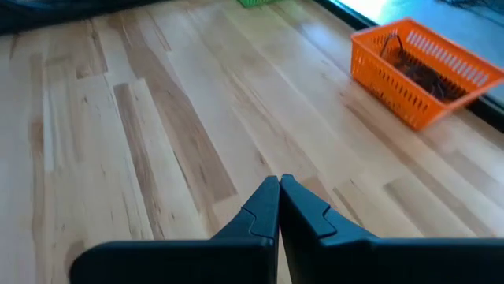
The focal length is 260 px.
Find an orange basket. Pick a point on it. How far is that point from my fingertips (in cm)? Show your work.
Where the fingertips would meet: pixel (281, 185), depth ≈ 10.9 cm
Orange basket: pixel (466, 75), depth ≈ 32.1 cm
Forward = object depth − fingertip depth = 32.1 − 10.9 = 21.2 cm
Right of the fingertips ≈ 25.5 cm
Down from the fingertips ≈ -10.3 cm
Straight-line distance = √(forward² + right² + down²) = √(21.2² + 25.5² + (-10.3)²) = 34.7 cm
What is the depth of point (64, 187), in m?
0.262
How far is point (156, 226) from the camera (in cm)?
23.9
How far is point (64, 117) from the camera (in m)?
0.322
